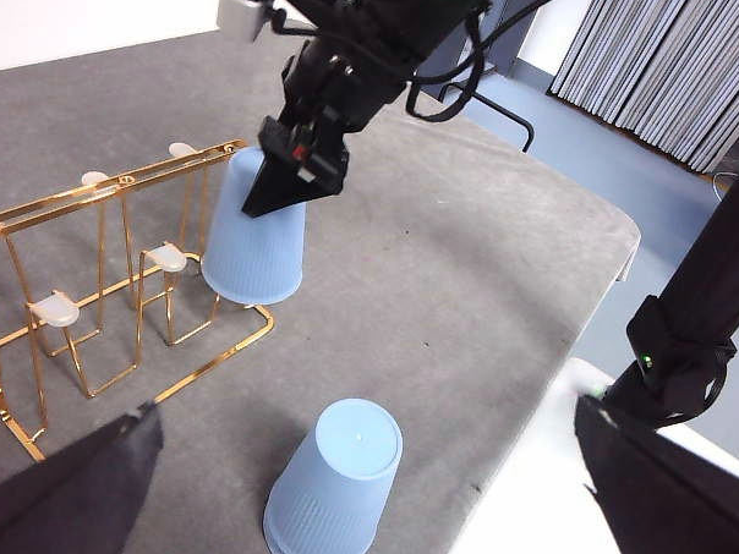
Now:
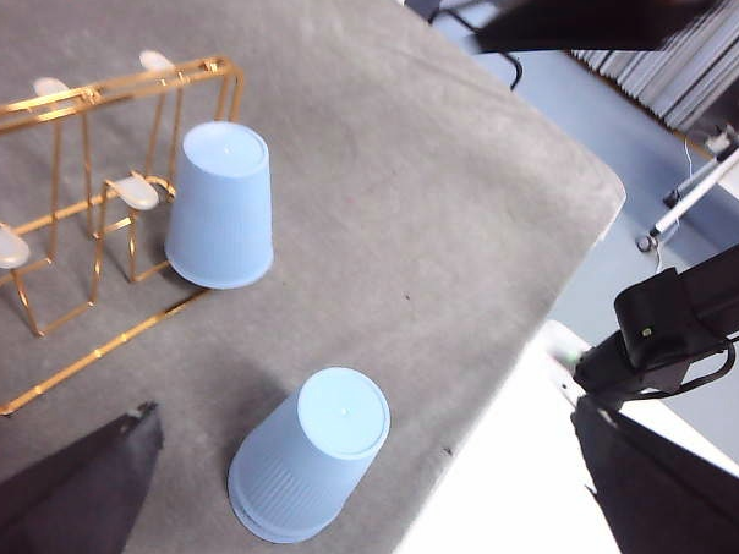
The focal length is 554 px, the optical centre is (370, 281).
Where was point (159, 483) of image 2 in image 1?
[199, 527]
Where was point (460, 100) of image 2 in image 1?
[467, 162]
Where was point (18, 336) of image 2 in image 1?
[72, 399]
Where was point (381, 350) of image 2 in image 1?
[404, 394]
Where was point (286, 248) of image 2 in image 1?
[310, 306]
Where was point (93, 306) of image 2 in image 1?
[137, 369]
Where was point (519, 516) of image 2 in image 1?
[554, 550]
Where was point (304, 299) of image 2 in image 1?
[328, 350]
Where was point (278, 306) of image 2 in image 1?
[304, 358]
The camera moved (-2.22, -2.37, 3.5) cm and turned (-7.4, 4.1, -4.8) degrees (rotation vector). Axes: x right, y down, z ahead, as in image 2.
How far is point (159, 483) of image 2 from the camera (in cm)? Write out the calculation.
In image 1: (199, 527)
Lens distortion: small
With the camera's turn undone = (199, 527) rotated by (7.4, -4.1, 4.8) degrees = (147, 435)
Parallax in y = 435 − 483 = -48 px
Pixels from centre = 435 − 281 = 154 px
Depth = (focal length × move down − pixels from centre × move ahead) / parallax = (554 × (-2.37) − 154 × 3.5) / (-48) = (-1312.98 − 539) / (-48) = -1851.98 / (-48) = 38.6 cm
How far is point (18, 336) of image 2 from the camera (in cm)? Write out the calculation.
In image 1: (72, 399)
Lens distortion: small
With the camera's turn undone = (72, 399) rotated by (7.4, -4.1, 4.8) degrees = (18, 302)
Parallax in y = 302 − 336 = -34 px
Pixels from centre = 302 − 281 = 21 px
Depth = (focal length × move down − pixels from centre × move ahead) / parallax = (554 × (-2.37) − 21 × 3.5) / (-34) = (-1312.98 − 73.5) / (-34) = -1386.48 / (-34) = 40.8 cm
